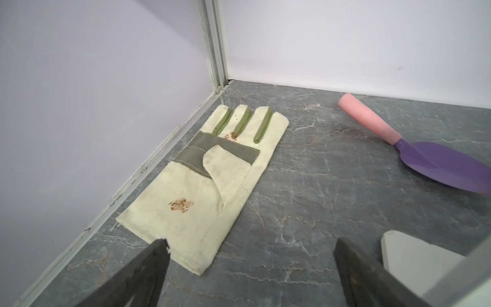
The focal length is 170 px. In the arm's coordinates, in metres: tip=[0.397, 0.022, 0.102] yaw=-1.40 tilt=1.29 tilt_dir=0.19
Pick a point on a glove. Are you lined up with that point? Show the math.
Glove: pixel (186, 209)
Going straight down, the gripper lands at: (253, 288)
Offset right in the image ≈ -0.079 m
Offset up in the image ≈ 0.073 m
Image right, in the arm's axes = (cos(yaw), sin(yaw)) = (cos(-1.40), sin(-1.40)) = (0.170, -0.985)
Image up, in the arm's axes = (-sin(yaw), cos(yaw)) = (0.985, 0.170)
Move = offset right * image right + offset up * image up = -0.079 * (0.170, -0.985) + 0.073 * (0.985, 0.170) = (0.058, 0.090) m
New position = tip + move = (0.397, 0.022) + (0.058, 0.090) = (0.455, 0.112) m
Length of the move = sqrt(0.058^2 + 0.090^2) = 0.107 m
Lined up (within 0.02 m)? 0.107 >= 0.02, so no
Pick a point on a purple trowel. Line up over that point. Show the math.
Purple trowel: pixel (444, 164)
Going straight down, the gripper lands at: (253, 288)
Offset right in the image ≈ 0.249 m
Offset up in the image ≈ 0.113 m
Image right, in the arm's axes = (cos(yaw), sin(yaw)) = (cos(-1.40), sin(-1.40)) = (0.170, -0.985)
Image up, in the arm's axes = (-sin(yaw), cos(yaw)) = (0.985, 0.170)
Move = offset right * image right + offset up * image up = 0.249 * (0.170, -0.985) + 0.113 * (0.985, 0.170) = (0.154, -0.226) m
New position = tip + move = (0.397, 0.022) + (0.154, -0.226) = (0.551, -0.204) m
Length of the move = sqrt(0.154^2 + (-0.226)^2) = 0.273 m
Already lined up (within 0.02 m)? 0.273 >= 0.02, so no
